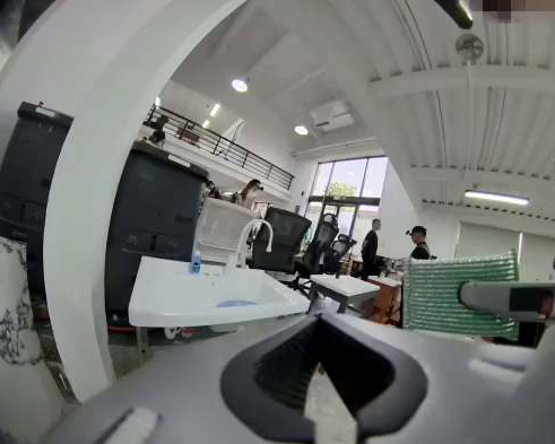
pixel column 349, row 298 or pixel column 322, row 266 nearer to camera Pixel column 349, row 298
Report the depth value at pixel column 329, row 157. Roughly 6.88 m
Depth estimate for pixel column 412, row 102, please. Roughly 1.35 m
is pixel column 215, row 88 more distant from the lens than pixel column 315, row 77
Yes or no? Yes
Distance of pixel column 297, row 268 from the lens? Roughly 1.98 m
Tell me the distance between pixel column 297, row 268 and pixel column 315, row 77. Roughly 5.00 m
